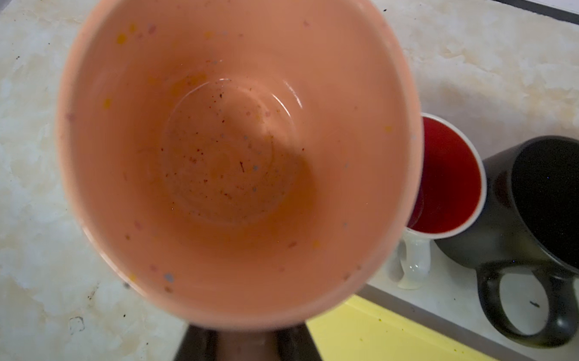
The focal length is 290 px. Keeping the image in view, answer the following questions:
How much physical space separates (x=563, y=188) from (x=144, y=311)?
0.337 m

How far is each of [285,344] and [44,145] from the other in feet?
1.093

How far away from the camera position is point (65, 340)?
239 millimetres

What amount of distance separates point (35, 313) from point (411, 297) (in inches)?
12.83

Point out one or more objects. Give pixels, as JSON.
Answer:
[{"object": "red-lined mug", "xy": [444, 178]}, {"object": "peach mug", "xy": [229, 133]}]

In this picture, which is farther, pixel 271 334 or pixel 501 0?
pixel 501 0

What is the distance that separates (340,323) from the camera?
0.266 metres

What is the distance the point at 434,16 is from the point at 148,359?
447 mm

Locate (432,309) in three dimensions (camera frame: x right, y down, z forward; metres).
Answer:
(0.115, 0.098, 0.281)

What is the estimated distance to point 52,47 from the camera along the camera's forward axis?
11.54 inches

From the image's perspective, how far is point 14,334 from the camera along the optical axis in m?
0.235

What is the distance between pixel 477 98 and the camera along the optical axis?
33.3cm

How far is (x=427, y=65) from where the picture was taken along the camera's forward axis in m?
0.337

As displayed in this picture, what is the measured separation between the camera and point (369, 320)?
26.9 centimetres

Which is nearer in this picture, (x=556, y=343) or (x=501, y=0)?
(x=556, y=343)

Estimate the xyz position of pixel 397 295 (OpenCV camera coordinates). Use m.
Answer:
(0.088, 0.089, 0.279)

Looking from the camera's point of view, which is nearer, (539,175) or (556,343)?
(556,343)

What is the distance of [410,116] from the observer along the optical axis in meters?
0.066
